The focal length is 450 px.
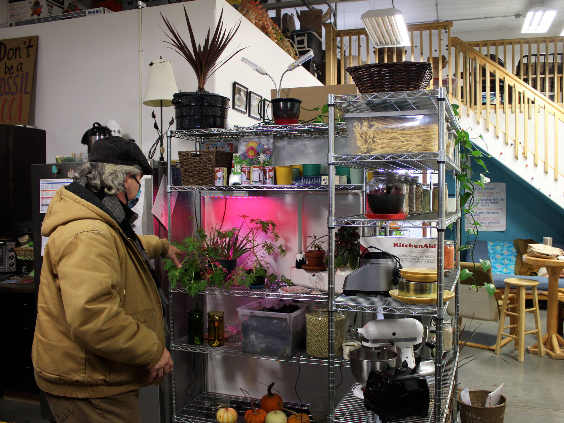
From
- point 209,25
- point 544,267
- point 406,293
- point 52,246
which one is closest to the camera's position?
point 52,246

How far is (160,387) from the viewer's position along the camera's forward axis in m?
2.69

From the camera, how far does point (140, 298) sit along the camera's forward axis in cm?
185

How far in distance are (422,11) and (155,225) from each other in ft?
20.8

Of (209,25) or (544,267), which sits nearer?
(209,25)

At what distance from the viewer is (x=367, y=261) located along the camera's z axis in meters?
2.27

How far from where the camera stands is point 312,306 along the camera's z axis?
2.63 meters

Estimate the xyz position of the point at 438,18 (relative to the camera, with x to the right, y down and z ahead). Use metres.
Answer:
(2.65, -3.27, 7.60)

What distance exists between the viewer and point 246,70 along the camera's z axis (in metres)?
3.50

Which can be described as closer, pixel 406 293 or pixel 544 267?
pixel 406 293

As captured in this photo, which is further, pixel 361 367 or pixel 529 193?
pixel 529 193

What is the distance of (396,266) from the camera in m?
2.30

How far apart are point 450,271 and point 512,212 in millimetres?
4956

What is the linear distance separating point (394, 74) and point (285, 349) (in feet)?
5.06

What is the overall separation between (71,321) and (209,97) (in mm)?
1531

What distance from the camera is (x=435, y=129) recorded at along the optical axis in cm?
196

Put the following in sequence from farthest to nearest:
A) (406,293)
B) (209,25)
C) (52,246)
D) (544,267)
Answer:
(544,267) > (209,25) > (406,293) > (52,246)

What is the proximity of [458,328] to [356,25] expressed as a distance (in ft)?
20.9

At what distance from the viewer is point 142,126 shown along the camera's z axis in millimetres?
3201

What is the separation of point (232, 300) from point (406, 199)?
4.88ft

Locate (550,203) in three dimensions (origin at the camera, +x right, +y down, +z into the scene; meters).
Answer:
(3.72, -0.11, 6.17)

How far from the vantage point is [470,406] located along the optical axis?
2.66 meters

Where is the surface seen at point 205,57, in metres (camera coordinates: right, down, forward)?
(-0.45, -0.90, 2.66)
